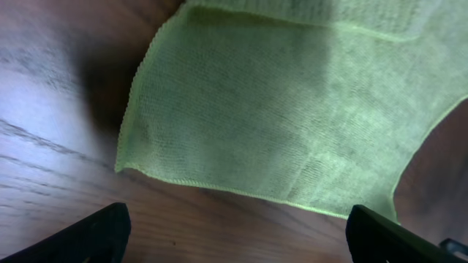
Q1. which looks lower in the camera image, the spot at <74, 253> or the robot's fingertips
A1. the spot at <74, 253>

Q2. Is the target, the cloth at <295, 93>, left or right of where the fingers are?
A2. right

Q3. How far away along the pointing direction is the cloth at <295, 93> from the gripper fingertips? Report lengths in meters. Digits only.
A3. 0.099

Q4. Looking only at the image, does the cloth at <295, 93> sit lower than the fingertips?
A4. no

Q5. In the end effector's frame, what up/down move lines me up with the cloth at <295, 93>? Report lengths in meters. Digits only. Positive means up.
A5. 0.020

